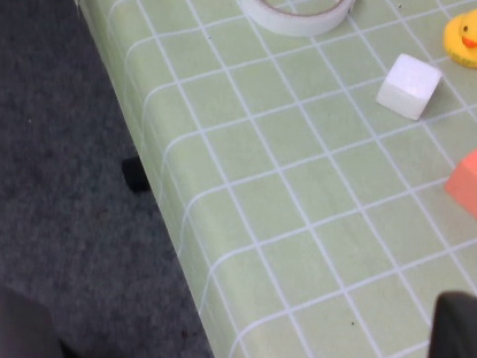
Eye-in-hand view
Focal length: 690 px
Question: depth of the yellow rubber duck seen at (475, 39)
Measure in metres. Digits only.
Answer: 0.534

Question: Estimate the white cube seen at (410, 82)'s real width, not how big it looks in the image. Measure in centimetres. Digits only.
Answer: 3.4

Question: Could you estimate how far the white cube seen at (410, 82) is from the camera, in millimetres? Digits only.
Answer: 512

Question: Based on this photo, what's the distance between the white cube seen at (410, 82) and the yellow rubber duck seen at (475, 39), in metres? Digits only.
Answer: 0.069

